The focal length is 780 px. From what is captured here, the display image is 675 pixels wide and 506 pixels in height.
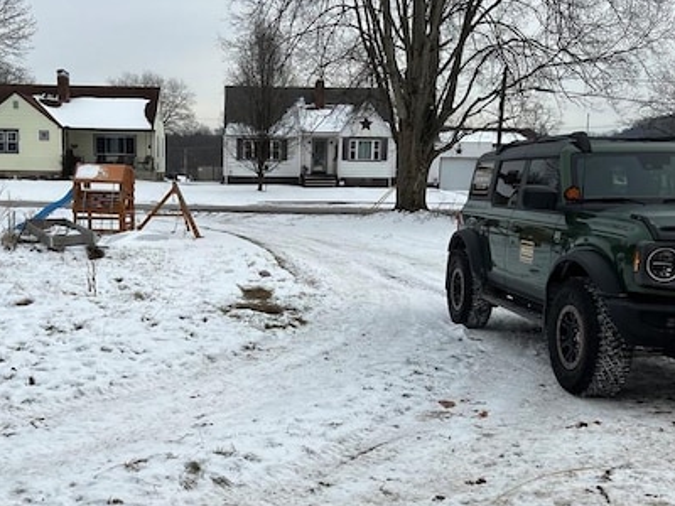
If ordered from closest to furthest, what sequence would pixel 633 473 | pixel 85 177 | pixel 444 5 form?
pixel 633 473 < pixel 85 177 < pixel 444 5

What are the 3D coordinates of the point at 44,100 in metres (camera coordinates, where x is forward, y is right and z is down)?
(52.69, -20.12, -10.52)

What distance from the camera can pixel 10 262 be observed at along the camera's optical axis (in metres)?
10.4

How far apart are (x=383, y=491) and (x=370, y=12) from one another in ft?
70.4

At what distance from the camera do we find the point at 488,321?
29.6 feet

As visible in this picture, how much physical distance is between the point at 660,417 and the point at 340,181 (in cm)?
4788

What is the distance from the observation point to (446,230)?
21308 millimetres

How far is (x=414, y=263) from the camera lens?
562 inches

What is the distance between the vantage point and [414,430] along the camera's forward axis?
208 inches

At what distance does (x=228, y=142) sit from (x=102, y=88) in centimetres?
1105

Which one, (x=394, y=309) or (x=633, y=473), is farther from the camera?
(x=394, y=309)

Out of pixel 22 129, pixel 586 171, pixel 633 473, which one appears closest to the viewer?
pixel 633 473

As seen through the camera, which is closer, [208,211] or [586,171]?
[586,171]

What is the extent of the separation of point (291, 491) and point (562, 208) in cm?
376

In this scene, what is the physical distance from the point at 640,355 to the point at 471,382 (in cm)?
131

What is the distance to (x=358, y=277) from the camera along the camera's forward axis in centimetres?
1231

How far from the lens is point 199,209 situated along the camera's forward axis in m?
27.7

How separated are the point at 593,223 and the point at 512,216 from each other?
1589 mm

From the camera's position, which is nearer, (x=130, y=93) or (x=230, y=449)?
(x=230, y=449)

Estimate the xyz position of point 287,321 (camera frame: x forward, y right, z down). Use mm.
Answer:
(8755, -563, 771)

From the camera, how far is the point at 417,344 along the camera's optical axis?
25.6ft

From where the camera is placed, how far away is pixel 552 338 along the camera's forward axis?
640cm

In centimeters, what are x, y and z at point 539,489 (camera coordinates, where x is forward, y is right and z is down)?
(422, 107, 127)
